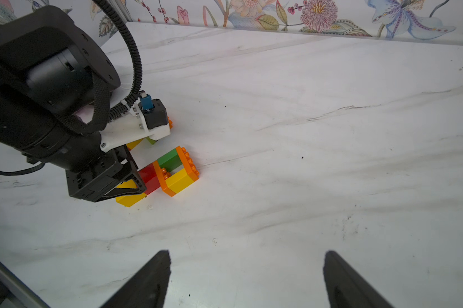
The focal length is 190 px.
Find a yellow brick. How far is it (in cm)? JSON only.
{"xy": [178, 181], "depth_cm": 32.3}
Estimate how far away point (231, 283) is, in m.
0.264
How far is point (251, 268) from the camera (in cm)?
27.0
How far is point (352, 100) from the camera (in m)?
0.382
